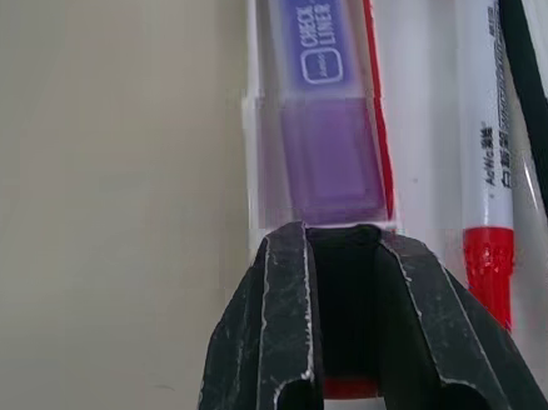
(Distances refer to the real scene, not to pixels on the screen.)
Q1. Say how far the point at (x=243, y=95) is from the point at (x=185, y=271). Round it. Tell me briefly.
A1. About 6 cm, straight-line.

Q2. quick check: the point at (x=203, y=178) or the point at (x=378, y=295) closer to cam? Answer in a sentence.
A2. The nearer one is the point at (x=378, y=295).

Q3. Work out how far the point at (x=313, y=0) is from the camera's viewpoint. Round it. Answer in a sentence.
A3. The depth is 15 cm.

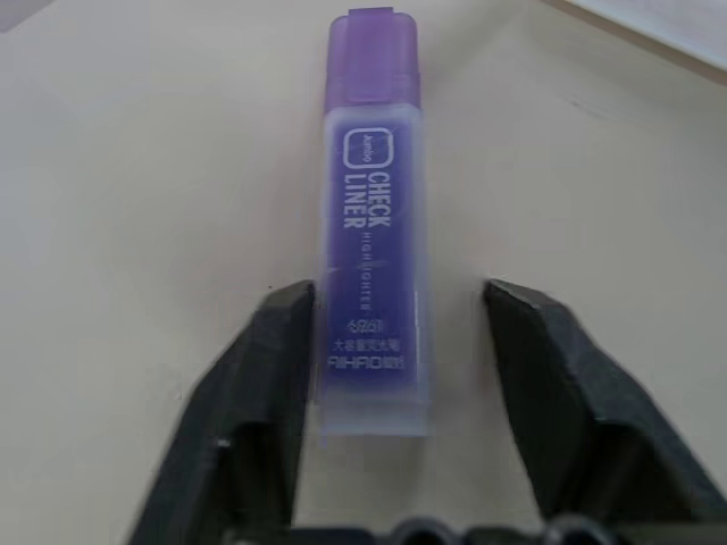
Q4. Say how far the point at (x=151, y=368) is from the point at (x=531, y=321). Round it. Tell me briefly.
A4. About 8 cm, straight-line.

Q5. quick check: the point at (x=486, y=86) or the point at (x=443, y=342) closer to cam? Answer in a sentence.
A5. The nearer one is the point at (x=443, y=342).

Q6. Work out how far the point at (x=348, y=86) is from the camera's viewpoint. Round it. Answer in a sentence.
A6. The depth is 11 cm.

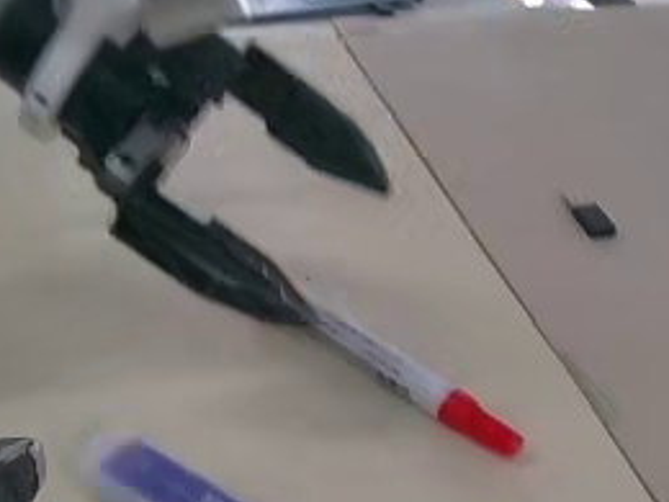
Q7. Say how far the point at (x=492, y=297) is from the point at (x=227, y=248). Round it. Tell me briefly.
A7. About 14 cm, straight-line.

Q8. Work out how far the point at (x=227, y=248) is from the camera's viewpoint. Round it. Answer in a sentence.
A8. The depth is 35 cm.

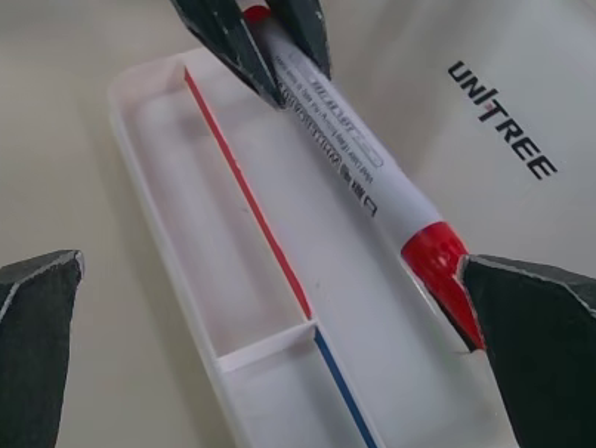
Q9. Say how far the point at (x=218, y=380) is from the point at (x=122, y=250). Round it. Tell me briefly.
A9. About 6 cm, straight-line.

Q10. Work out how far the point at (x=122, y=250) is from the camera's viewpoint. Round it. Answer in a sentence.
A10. The depth is 22 cm.

